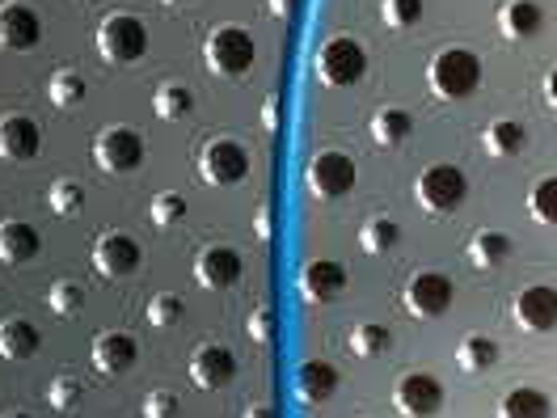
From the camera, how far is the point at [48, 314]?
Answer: 24.8 cm.
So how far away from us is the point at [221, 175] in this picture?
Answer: 24.0 cm.
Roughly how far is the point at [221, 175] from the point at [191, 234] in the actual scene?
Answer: 1.2 cm.
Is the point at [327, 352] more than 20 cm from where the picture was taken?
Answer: Yes.
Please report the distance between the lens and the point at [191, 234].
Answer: 23.9 cm.
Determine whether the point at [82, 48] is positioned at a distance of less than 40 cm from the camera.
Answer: Yes.
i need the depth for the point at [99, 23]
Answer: 23.4 cm.
